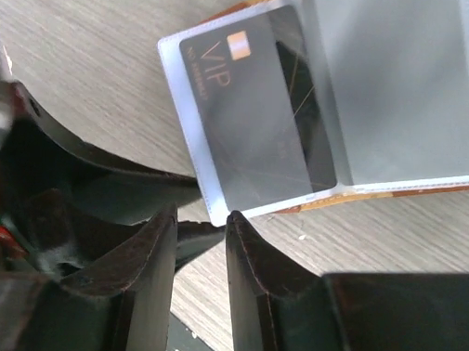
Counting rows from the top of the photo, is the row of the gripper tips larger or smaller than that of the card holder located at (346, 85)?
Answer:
larger
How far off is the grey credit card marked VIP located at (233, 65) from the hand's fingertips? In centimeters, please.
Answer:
7.2
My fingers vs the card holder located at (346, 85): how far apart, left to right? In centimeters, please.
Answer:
right by 6.6
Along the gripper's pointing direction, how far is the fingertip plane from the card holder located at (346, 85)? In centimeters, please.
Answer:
5.3
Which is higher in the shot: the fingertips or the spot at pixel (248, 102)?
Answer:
the spot at pixel (248, 102)
